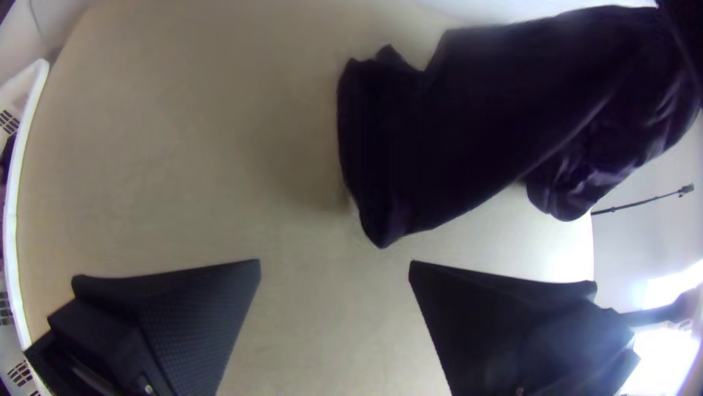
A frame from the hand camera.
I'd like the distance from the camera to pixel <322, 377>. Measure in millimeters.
189 mm

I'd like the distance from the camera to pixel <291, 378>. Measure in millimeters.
181 mm

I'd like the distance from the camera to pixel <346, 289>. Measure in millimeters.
211 mm

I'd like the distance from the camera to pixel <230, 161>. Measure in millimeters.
200 mm

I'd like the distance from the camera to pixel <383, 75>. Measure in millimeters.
241 mm

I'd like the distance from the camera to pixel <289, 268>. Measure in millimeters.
200 mm

